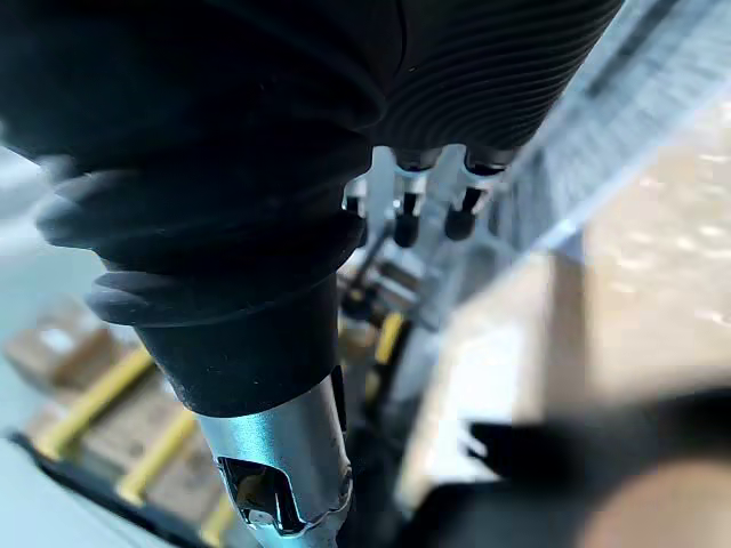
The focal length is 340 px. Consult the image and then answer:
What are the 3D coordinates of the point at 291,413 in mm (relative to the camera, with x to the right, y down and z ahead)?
(-15, 30, 81)

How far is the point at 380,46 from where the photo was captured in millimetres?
51

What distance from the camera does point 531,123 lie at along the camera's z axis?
3.47 inches

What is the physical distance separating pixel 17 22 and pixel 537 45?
80 millimetres

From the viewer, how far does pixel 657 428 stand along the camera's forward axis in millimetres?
130

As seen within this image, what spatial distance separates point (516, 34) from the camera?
6.4 centimetres

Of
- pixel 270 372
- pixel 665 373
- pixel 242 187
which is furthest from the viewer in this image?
pixel 665 373

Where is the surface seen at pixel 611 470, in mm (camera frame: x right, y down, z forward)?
(100, 72, 136)

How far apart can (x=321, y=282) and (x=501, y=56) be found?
0.057 metres

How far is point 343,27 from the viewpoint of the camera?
0.046 m

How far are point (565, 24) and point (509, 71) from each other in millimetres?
11

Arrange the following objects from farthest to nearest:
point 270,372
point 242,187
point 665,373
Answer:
point 665,373, point 270,372, point 242,187

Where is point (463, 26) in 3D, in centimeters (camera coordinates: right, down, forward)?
(1.9, -4.7, 6.2)

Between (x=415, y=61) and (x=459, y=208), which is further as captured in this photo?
(x=459, y=208)

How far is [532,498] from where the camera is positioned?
15.8cm

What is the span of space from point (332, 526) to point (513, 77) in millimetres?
126

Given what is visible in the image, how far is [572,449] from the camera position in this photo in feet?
0.501

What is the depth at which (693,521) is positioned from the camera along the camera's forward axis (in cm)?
10.7

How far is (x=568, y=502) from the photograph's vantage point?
14.4 cm

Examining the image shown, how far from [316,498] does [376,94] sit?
0.323 ft

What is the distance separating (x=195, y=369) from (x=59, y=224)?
0.035m

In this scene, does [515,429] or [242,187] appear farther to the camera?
[515,429]

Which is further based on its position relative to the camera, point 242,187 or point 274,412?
point 274,412
